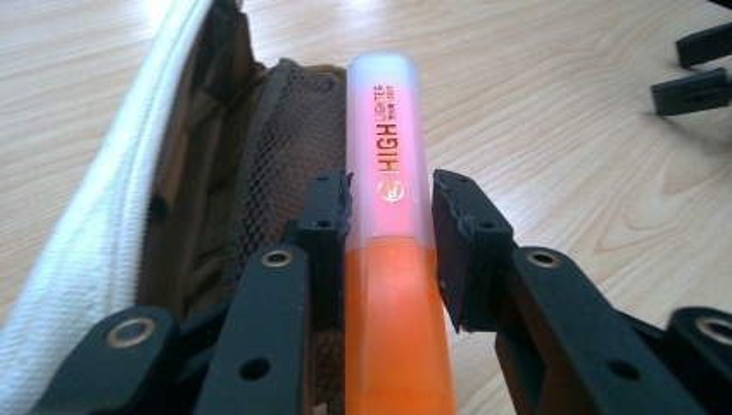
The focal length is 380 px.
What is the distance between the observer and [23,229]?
0.647ft

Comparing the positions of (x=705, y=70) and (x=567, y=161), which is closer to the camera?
(x=567, y=161)

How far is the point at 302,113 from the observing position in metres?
0.192

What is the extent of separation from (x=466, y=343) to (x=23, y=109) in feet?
1.039

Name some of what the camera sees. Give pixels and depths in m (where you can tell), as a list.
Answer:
- brown pencil case [206,156]: 0.217 m
- orange highlighter [387,173]

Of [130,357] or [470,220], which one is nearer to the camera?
[130,357]

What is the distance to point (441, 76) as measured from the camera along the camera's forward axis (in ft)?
0.952

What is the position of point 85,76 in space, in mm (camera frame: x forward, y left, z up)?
(275, 208, 97)

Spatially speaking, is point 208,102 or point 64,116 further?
point 64,116

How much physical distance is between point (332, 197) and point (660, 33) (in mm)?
411

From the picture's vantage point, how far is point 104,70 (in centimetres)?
28.1

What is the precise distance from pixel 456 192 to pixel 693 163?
0.246 m

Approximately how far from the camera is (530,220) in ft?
0.697

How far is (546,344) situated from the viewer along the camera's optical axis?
0.059 meters

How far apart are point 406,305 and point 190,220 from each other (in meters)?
0.146

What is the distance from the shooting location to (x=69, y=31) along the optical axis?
30.9 cm

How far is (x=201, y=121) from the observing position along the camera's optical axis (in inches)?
8.86

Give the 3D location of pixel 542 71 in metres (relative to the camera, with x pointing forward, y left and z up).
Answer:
(0.301, -0.143, 0.110)
